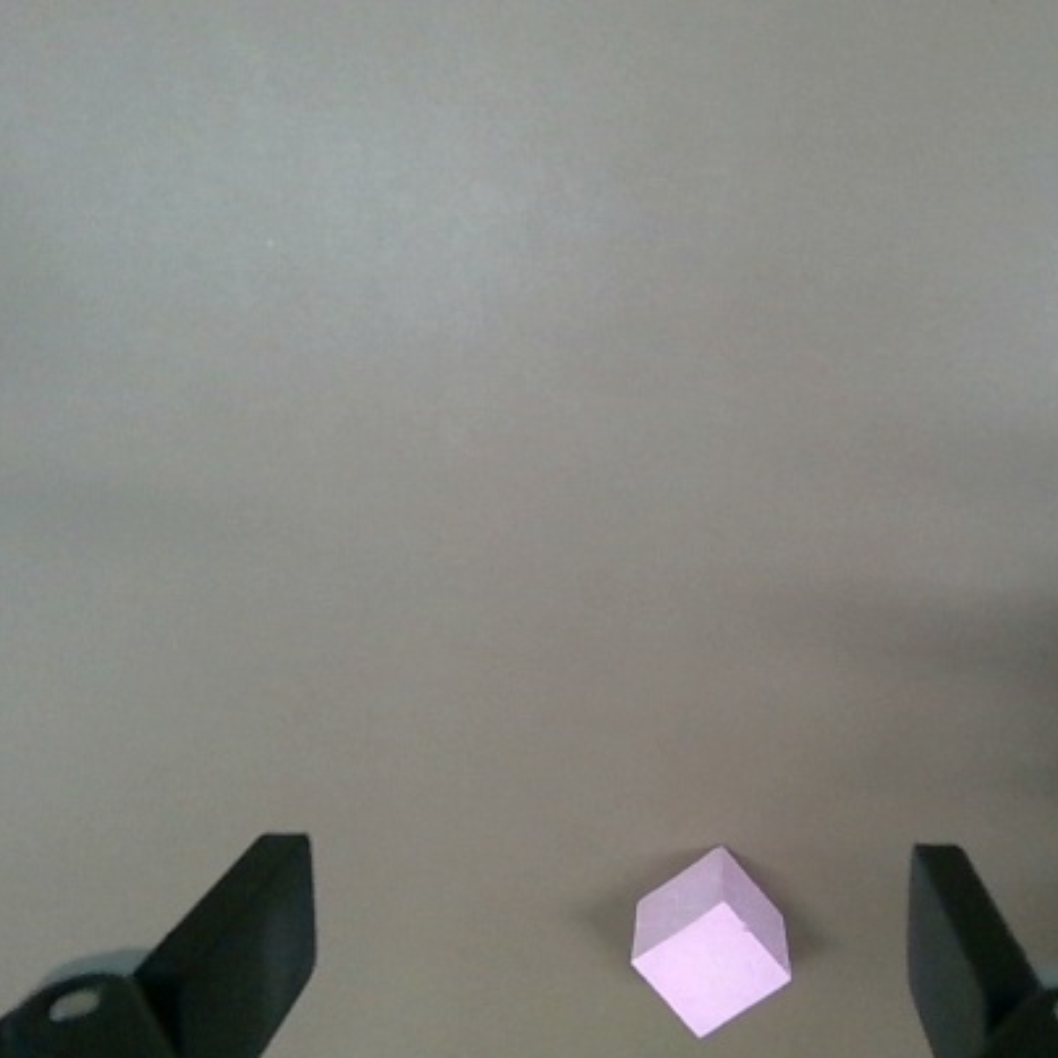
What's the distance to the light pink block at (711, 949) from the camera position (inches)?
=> approximately 21.2 in
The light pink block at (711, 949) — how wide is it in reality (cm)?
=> approximately 7.7 cm
